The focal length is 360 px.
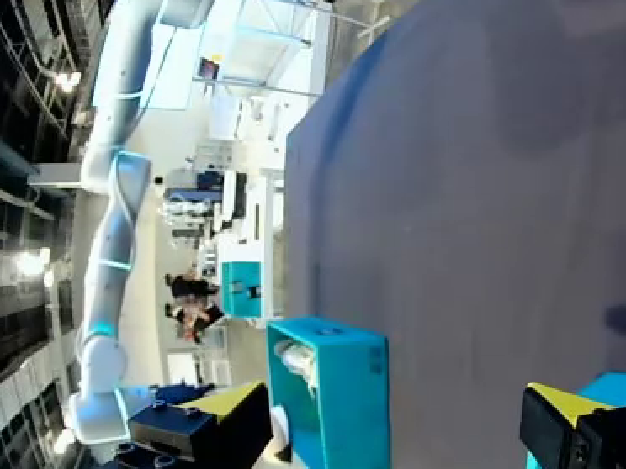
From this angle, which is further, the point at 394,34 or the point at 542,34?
the point at 394,34

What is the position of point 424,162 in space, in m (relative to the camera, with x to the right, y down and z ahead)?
(0.176, -0.118, 0.544)

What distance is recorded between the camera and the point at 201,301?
534.6 cm

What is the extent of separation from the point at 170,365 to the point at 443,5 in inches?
324.32

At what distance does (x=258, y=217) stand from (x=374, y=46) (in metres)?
1.252

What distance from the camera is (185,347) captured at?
7387mm

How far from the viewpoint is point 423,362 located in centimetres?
52.1

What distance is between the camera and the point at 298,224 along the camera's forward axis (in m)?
1.110

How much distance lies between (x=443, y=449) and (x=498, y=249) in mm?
330

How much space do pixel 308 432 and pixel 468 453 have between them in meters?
0.506

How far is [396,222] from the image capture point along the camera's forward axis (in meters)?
0.612

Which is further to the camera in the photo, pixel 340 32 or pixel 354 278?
pixel 340 32

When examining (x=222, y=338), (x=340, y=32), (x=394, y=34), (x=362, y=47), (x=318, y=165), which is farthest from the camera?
(x=222, y=338)

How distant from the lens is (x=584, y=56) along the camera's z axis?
10.74 inches

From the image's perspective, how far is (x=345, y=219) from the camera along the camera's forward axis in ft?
2.639

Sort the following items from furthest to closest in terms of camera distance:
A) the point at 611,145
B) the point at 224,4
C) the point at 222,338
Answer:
the point at 222,338 > the point at 224,4 > the point at 611,145

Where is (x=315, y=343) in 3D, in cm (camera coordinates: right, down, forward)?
(0.0, 18.6, 59.4)

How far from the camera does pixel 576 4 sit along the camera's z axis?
0.888 feet

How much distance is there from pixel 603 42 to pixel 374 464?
0.770 meters

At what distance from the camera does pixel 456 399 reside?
44.1cm

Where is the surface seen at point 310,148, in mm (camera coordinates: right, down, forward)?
(-14, -259, 1065)

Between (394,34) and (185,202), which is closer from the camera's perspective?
(394,34)

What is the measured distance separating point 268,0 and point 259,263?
9.447ft
